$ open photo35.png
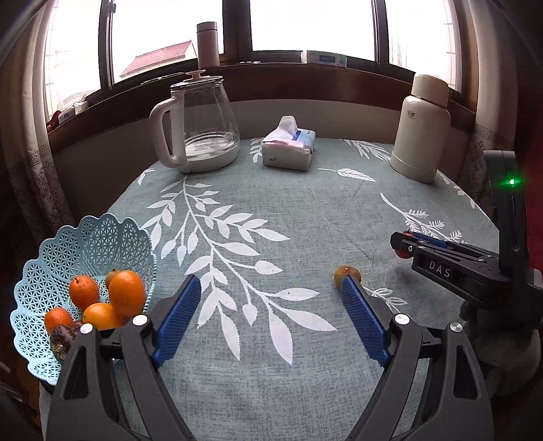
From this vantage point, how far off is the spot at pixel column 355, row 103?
About 54.4 cm
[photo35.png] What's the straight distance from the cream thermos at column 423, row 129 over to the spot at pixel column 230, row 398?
About 52.2 cm
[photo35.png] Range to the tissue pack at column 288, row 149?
About 37.6 cm
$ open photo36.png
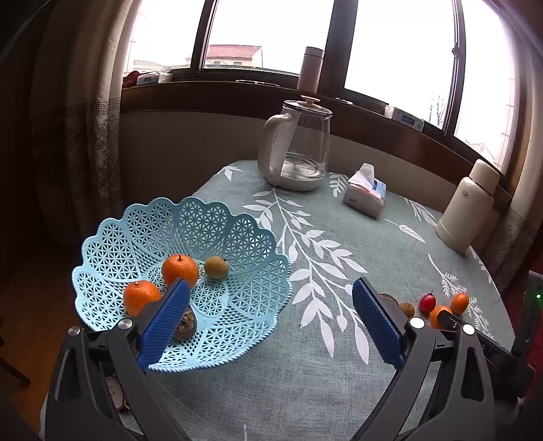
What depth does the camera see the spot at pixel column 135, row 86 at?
About 58.3 cm
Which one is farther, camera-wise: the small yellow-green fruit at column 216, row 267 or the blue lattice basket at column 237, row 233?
The blue lattice basket
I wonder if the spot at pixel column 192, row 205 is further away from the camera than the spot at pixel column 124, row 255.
Yes
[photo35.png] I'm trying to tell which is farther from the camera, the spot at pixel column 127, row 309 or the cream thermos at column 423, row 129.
The cream thermos at column 423, row 129
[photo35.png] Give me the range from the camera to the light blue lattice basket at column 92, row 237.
About 20.3 cm
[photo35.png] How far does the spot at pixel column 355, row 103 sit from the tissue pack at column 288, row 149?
About 37.6 cm
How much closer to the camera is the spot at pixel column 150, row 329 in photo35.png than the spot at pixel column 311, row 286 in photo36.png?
18.9 cm
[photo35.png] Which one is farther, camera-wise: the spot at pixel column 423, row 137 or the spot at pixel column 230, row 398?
The spot at pixel column 423, row 137
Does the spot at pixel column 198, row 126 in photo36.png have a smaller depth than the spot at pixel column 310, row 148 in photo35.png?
No
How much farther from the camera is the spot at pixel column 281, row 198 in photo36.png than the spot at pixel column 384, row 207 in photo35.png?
11.5 cm
